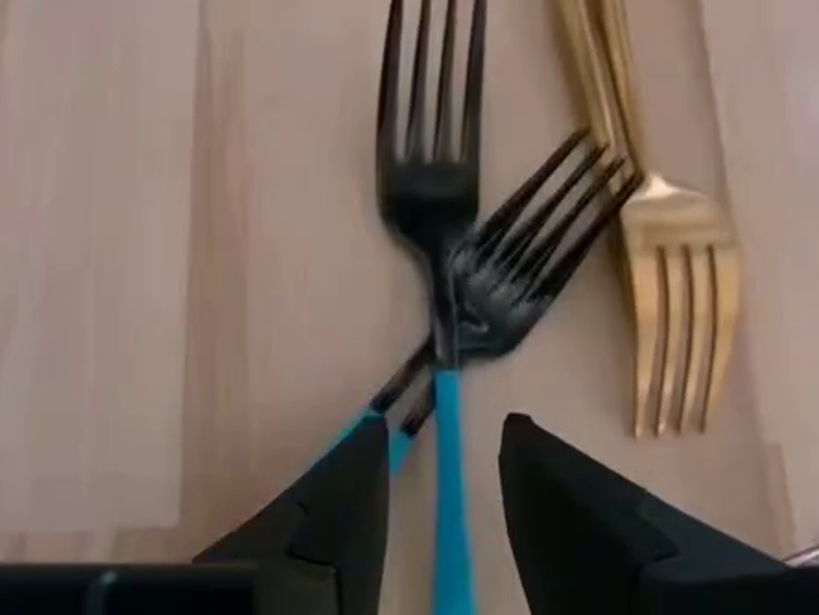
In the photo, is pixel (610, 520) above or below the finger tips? below
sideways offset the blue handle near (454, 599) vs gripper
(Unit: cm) right: 0.2
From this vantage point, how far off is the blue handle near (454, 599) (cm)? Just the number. 12.8
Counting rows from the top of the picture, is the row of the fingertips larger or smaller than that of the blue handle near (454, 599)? smaller
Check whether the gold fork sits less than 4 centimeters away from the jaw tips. no
